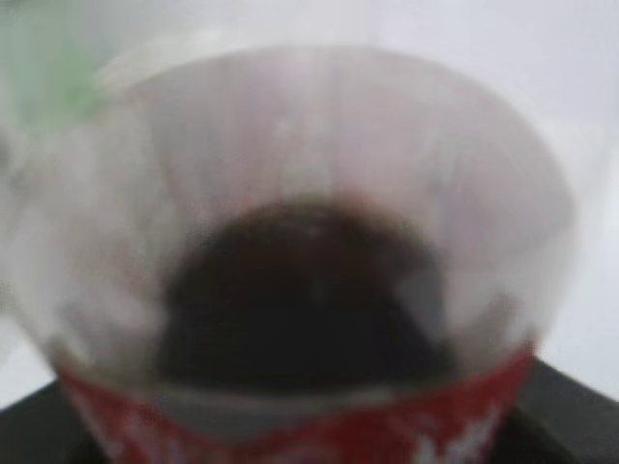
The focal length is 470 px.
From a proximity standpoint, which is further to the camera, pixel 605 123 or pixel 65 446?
pixel 605 123

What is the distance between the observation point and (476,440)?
70 mm

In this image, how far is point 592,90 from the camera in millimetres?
330

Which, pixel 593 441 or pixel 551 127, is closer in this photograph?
pixel 593 441

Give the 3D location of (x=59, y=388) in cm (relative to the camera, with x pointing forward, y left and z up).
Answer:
(7.4, 3.9, -2.7)

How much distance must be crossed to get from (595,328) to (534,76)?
0.20 m

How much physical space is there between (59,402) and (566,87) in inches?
14.12

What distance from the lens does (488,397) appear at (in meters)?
0.07

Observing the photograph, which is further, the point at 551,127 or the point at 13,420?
the point at 551,127

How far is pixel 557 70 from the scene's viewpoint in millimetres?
336

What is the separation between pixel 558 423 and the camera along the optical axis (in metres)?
0.06

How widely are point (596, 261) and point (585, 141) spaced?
0.11 metres

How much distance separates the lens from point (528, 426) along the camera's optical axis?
2.40 inches

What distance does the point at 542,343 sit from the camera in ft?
0.68

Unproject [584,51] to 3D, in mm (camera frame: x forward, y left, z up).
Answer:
(335, -191, 114)

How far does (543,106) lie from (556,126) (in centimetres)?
1.8

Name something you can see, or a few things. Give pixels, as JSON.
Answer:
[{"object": "bottle", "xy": [301, 291]}]

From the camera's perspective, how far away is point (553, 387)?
0.07 metres
